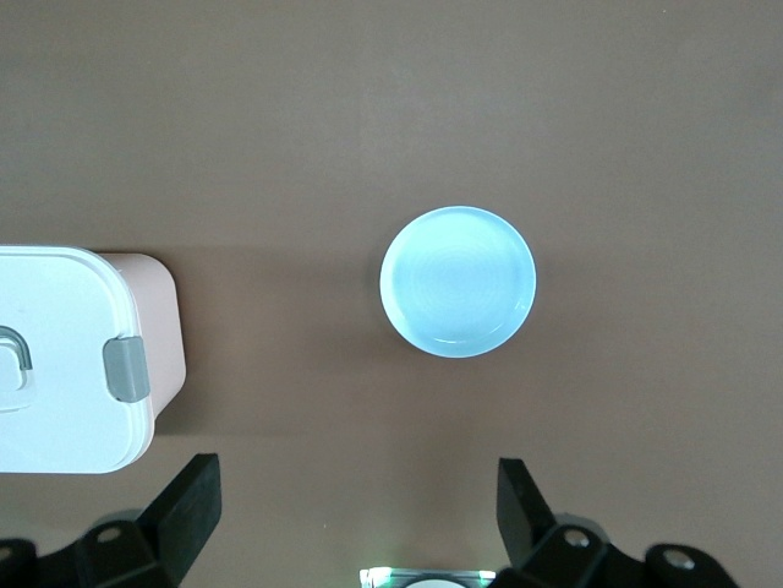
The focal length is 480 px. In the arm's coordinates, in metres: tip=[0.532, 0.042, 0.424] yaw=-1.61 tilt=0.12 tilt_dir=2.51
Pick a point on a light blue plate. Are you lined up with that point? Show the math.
Light blue plate: at (458, 270)
Where the gripper would land: (405, 271)
Error right in the image: about 0.064 m
Error up in the image: about 0.003 m
Image right, in the arm's axes = (cos(yaw), sin(yaw)) = (cos(-1.61), sin(-1.61)) = (-0.039, -0.999)
Image up, in the arm's axes = (-sin(yaw), cos(yaw)) = (0.999, -0.039)
Move = error right * image right + error up * image up = 0.064 * (-0.039, -0.999) + 0.003 * (0.999, -0.039) = (0.001, -0.064) m
Goal = tip + move = (0.532, 0.042) + (0.001, -0.064) = (0.533, -0.022) m
Length of the move = sqrt(0.001^2 + (-0.064)^2) = 0.064 m
Lined up (within 0.02 m)? 0.064 >= 0.02, so no
